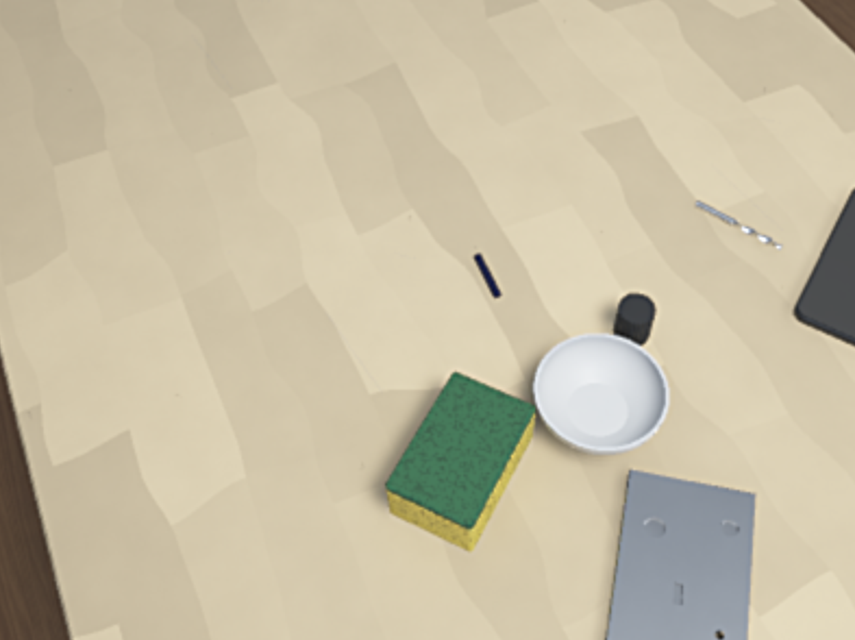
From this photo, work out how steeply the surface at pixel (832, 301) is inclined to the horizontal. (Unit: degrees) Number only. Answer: 0
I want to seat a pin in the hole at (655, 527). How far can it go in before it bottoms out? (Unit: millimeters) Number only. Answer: 5
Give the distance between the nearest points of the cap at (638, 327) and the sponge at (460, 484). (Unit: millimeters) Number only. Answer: 95
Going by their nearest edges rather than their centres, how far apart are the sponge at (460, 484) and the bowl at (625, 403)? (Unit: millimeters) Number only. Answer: 5
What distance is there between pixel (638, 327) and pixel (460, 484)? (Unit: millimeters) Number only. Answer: 170
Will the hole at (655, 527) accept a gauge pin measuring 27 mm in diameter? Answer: No.
